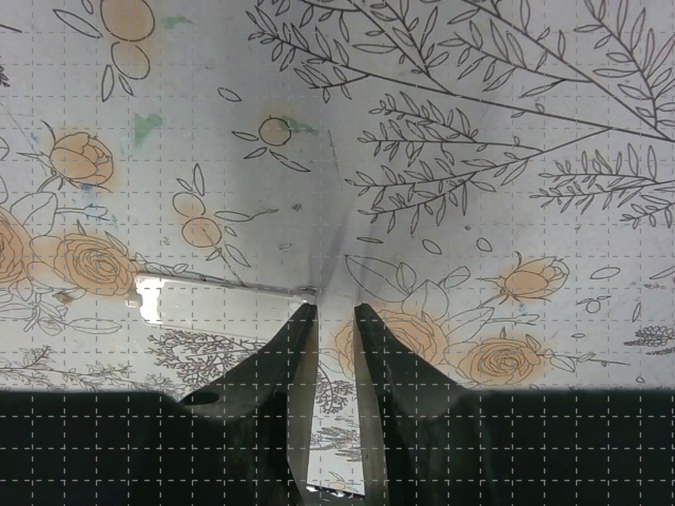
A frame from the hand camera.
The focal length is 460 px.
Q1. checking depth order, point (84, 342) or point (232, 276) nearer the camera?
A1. In the depth comparison of point (84, 342) and point (232, 276), the closer one is point (232, 276).

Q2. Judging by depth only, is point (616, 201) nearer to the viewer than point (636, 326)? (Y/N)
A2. Y

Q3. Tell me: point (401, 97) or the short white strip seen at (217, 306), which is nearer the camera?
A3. Between the short white strip seen at (217, 306) and point (401, 97), the nearer to the camera turns out to be point (401, 97).

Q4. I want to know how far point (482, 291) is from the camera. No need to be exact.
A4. In camera coordinates, point (482, 291) has a depth of 15 centimeters.

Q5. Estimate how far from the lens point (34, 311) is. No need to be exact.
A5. The depth at point (34, 311) is 17 centimeters.

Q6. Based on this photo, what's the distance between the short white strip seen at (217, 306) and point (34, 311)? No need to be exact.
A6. The segment joining the short white strip seen at (217, 306) and point (34, 311) has a length of 7 centimeters.

